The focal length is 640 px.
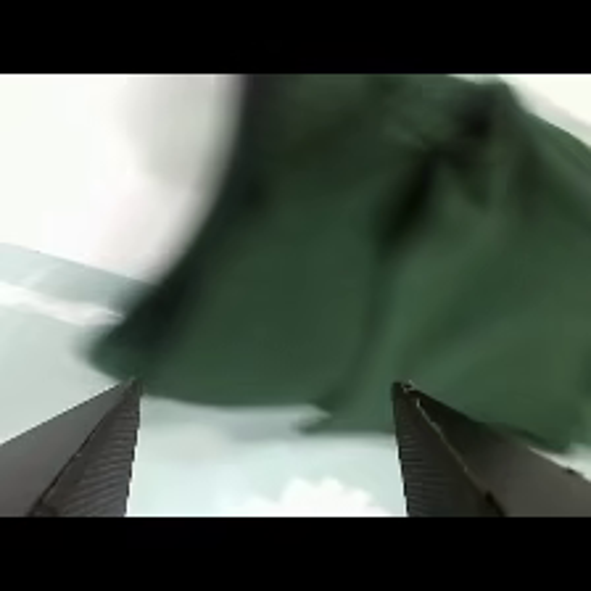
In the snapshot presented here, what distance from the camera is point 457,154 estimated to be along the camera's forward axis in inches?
11.46

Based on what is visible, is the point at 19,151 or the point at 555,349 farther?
the point at 555,349

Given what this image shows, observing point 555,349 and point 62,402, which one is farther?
point 555,349

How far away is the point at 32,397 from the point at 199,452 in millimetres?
77

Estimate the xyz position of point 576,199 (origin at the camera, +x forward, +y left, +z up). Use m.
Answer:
(0.323, -0.153, 0.054)

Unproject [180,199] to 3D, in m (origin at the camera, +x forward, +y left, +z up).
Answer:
(0.245, 0.037, 0.041)

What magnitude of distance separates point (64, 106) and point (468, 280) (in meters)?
0.198

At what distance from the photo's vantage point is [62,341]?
242 millimetres

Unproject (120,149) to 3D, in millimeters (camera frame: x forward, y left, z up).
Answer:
(231, 57, 57)

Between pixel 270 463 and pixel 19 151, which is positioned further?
pixel 270 463

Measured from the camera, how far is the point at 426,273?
0.292m

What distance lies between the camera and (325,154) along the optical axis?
10.43 inches

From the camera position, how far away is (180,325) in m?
0.259

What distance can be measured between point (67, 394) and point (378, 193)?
0.511 ft

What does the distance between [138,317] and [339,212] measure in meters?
0.096

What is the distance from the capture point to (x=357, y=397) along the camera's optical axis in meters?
0.304

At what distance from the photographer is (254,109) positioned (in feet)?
0.814

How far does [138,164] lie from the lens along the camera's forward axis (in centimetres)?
23.5

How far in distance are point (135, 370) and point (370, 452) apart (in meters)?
0.135

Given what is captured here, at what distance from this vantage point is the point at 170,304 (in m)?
0.255

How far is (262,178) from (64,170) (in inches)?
3.02
